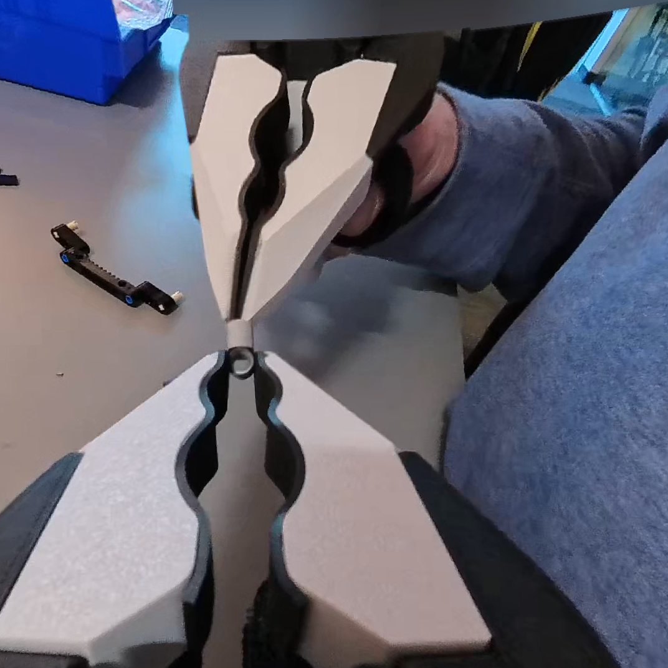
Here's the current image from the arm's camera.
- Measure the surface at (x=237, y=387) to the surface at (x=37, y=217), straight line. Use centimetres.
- about 17.3 cm
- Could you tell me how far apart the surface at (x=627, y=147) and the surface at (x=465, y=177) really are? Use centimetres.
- about 11.0 cm
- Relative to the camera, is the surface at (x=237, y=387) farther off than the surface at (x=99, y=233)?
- no
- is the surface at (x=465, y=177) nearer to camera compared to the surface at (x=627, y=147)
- yes
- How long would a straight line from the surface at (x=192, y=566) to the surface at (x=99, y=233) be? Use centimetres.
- about 28.5 cm
